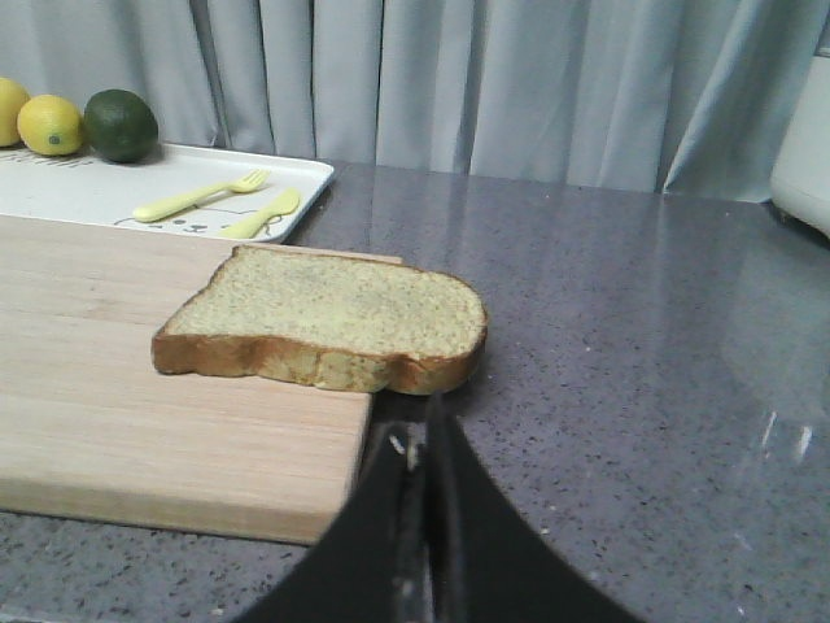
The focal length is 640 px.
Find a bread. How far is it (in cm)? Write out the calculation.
Position in the image: (344, 323)
Opposite edges: (181, 306), (485, 336)
Size in the image = √((485 - 181)² + (336 - 306)²) = 305 px
Actual size ≈ 14.0 cm
Distance from the camera = focal length · actual size / size in the image = 640 · 14.0 / 305 = 29.4 cm
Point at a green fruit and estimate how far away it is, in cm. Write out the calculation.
Position in the image: (119, 123)
Opposite edges: (120, 90), (120, 161)
Size in the image = 161 - 90 = 71 px
Actual size ≈ 6.9 cm
Distance from the camera = focal length · actual size / size in the image = 640 · 6.9 / 71 = 62.2 cm
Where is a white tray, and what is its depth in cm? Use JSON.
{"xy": [75, 188], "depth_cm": 54.6}
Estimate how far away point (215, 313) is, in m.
0.290
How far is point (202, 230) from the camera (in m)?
0.482
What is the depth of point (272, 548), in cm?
21.4
